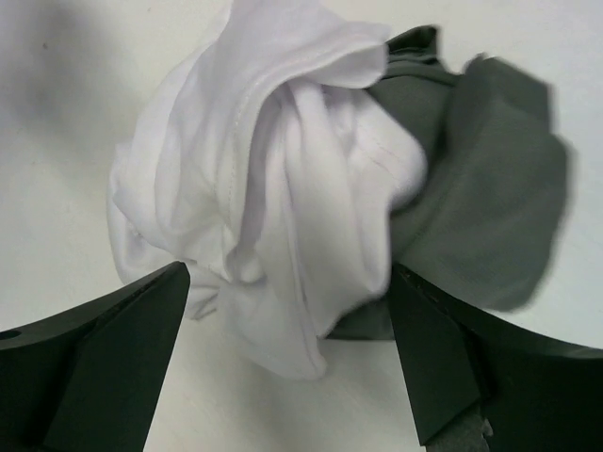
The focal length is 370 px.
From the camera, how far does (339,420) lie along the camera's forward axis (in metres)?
0.245

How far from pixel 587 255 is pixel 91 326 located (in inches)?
10.37

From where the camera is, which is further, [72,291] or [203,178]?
[72,291]

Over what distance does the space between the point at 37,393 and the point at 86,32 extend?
34.5 centimetres

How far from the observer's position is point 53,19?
31.9 cm

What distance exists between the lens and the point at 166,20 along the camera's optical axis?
296 millimetres

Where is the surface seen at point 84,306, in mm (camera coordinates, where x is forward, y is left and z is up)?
(93, 56, -19)

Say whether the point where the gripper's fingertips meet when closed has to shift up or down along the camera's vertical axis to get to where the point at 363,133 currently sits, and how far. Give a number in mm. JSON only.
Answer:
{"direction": "up", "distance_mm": 57}

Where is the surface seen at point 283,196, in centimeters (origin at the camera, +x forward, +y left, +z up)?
(14.6, 0.7, 1.4)

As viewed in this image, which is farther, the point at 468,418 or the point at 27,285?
the point at 27,285

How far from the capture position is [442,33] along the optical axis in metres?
0.251

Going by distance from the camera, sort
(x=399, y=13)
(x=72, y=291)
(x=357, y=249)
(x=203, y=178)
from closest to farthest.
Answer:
(x=357, y=249) → (x=203, y=178) → (x=399, y=13) → (x=72, y=291)

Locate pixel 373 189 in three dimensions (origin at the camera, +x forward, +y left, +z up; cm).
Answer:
(14.2, -2.8, 1.6)

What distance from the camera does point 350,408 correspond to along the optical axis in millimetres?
244

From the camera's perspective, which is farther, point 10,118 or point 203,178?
point 10,118

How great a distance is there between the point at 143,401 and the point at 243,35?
0.489ft

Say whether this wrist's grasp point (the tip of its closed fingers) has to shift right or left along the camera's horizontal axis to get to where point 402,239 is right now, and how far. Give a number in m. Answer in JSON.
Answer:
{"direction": "right", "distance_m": 0.047}

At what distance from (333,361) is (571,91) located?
233 mm

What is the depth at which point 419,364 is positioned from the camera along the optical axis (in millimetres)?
109

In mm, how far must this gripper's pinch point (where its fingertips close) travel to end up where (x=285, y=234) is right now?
16

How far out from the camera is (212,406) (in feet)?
0.864

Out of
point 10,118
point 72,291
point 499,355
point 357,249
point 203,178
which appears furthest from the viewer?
point 10,118

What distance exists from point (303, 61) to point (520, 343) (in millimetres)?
114

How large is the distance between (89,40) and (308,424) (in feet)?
1.155

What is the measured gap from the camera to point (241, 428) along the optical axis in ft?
0.846

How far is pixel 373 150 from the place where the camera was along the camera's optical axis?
14.9cm

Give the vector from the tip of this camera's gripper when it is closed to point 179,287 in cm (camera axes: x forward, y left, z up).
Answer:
(-1.0, 4.0, -0.5)
